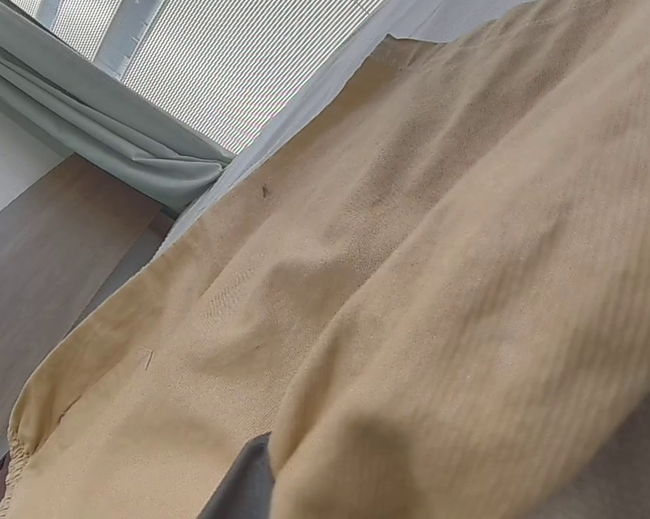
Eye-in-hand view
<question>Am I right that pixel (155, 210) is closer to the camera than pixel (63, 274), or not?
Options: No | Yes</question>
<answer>No</answer>
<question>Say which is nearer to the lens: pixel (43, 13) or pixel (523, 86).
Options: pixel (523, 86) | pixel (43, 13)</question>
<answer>pixel (523, 86)</answer>
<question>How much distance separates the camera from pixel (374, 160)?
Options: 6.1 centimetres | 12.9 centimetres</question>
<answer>12.9 centimetres</answer>
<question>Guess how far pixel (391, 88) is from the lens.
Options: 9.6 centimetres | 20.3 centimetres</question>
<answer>20.3 centimetres</answer>
